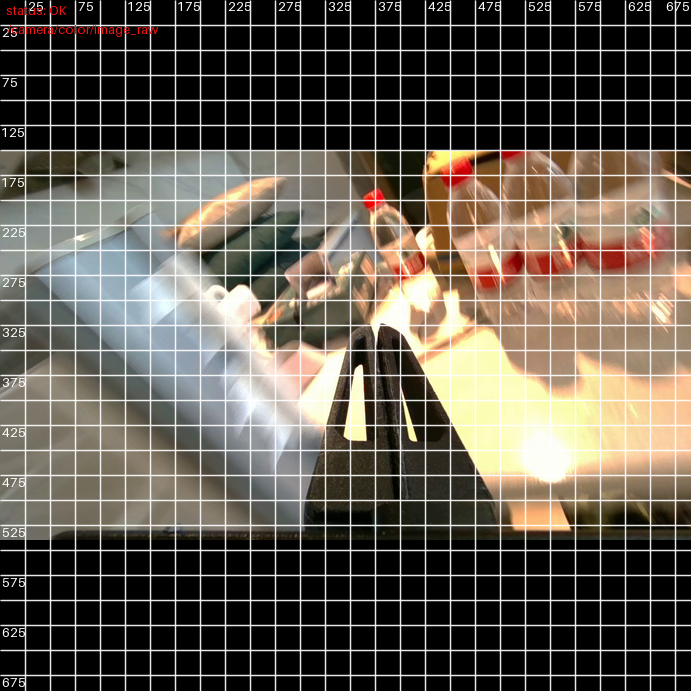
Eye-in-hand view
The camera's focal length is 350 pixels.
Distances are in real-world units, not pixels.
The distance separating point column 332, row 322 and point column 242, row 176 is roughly 195.1 centimetres.
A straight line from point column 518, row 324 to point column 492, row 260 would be 11.3 centimetres long.
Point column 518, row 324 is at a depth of 49.6 centimetres.
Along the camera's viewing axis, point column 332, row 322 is 77.8 centimetres out.
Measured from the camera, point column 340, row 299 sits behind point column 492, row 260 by 31.5 centimetres.
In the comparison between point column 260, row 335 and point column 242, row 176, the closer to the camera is point column 260, row 335.
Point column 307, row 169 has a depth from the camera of 223.6 centimetres.
